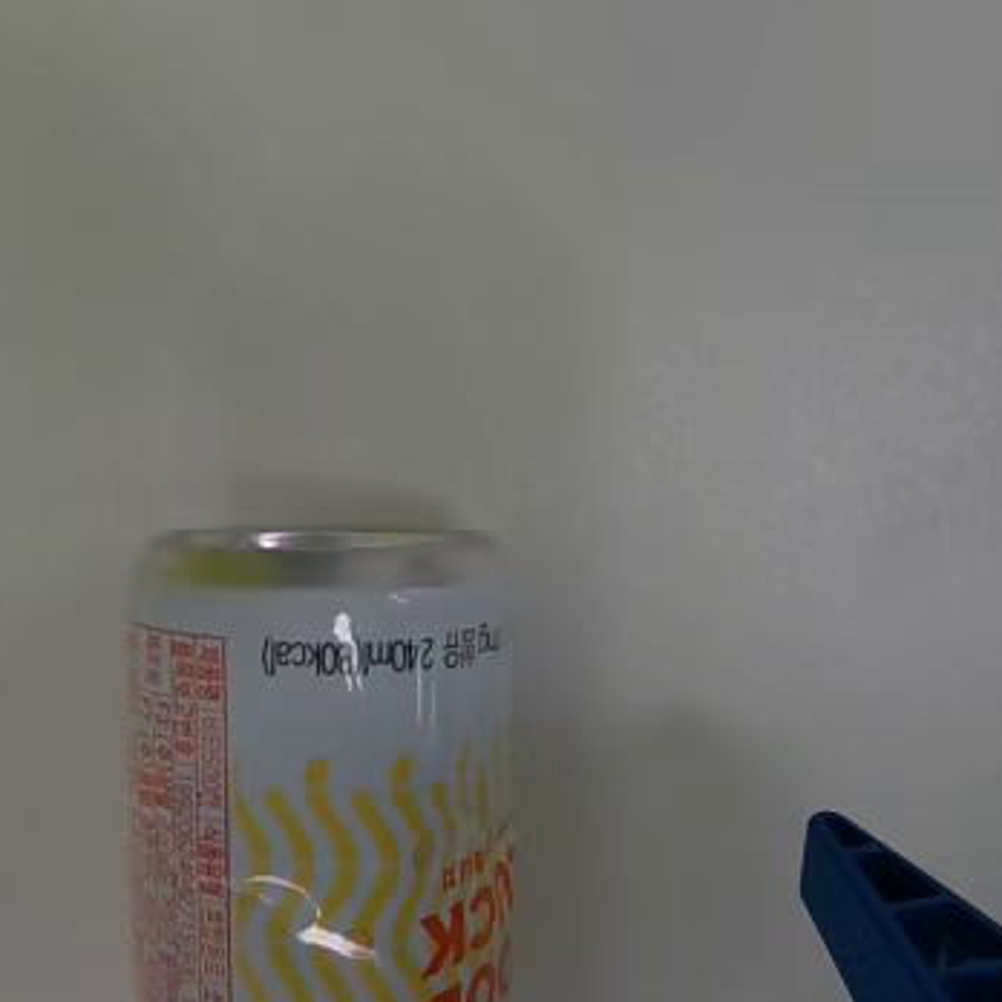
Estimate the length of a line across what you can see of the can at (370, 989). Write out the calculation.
Real size ≈ 5.0 cm
Endpoints: (136, 989), (511, 989)
Apparent size = 511 − 136 = 375 px
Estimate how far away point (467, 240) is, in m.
0.17
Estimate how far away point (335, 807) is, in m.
0.13
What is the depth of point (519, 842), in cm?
17.9
